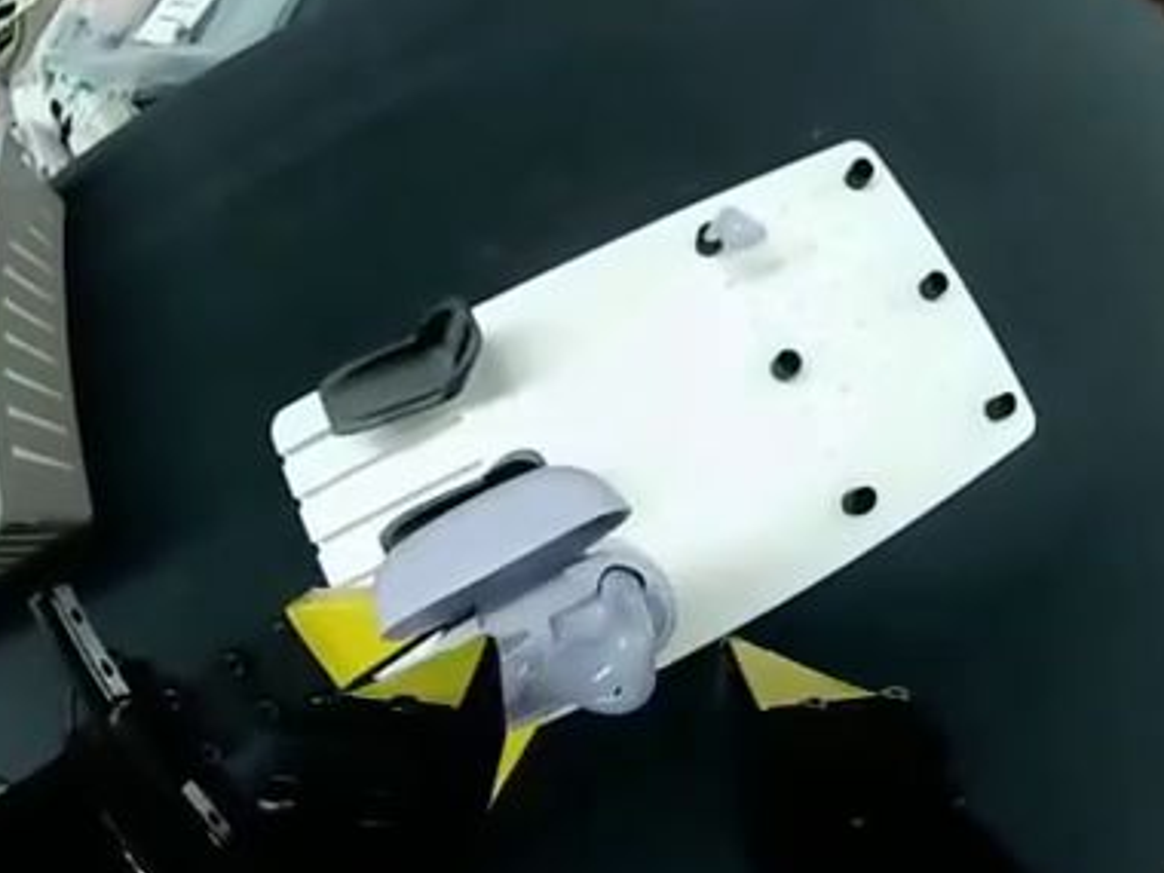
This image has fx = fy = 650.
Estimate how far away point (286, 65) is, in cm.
30.2
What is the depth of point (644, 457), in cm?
24.4
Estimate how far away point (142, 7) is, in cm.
49.8
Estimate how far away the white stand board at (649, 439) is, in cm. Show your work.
Actual span ≈ 15.6 cm
Endpoints: (564, 268), (741, 622)
Span in the image = √((741 - 564)² + (622 - 268)²) = 396 px
Depth = focal length · actual span / span in the image = 650 · 15.6 / 396 = 25.6 cm
